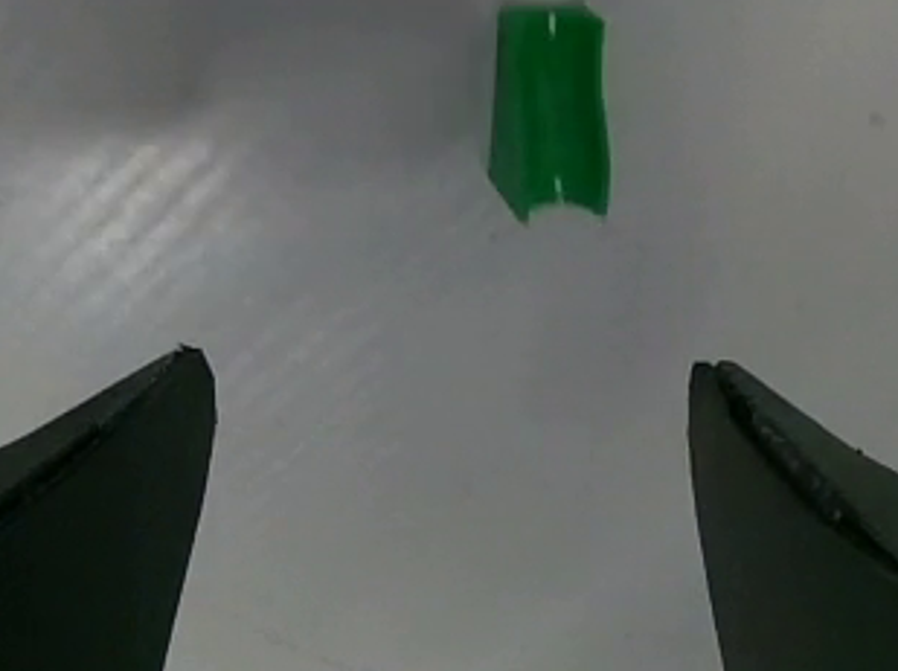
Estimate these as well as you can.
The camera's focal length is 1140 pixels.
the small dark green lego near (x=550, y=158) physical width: 1.8 cm
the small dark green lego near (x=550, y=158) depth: 19.1 cm
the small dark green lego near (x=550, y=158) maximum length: 3.4 cm
